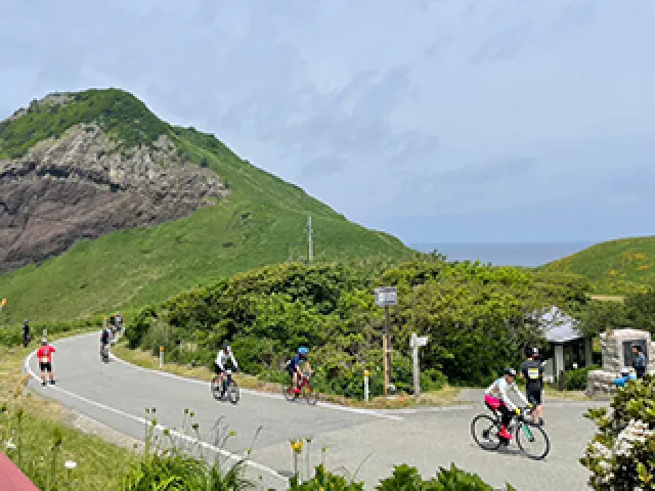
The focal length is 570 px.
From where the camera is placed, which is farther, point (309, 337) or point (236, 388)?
point (309, 337)

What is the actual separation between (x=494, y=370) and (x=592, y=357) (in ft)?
16.1

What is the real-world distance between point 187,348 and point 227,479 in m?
18.7

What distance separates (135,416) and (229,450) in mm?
4521

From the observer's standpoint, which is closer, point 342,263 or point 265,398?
point 265,398

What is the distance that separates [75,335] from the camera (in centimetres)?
4047

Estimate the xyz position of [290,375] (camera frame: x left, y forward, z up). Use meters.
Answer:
(1.12, 17.14, -3.92)

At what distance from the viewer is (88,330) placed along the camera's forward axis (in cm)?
4297

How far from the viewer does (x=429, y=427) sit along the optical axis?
12.5m

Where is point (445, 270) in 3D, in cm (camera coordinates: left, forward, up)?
(-552, 2669, -117)

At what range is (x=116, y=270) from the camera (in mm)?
72125

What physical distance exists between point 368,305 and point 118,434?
1330cm

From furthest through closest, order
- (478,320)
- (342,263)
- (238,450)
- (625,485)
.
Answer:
(342,263)
(478,320)
(238,450)
(625,485)

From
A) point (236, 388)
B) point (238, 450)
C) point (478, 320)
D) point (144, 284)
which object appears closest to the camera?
point (238, 450)

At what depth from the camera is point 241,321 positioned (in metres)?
24.9

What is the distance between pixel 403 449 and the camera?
1077 cm

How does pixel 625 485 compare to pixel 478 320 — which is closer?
pixel 625 485

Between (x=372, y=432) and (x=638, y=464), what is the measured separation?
8.35 meters

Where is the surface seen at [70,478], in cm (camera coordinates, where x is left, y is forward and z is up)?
(305, 677, -276)

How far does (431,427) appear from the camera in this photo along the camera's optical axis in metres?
12.5

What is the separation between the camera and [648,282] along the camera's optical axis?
86.5 feet

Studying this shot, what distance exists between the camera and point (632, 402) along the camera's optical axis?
461 centimetres

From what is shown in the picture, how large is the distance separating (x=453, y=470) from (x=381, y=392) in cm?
1155
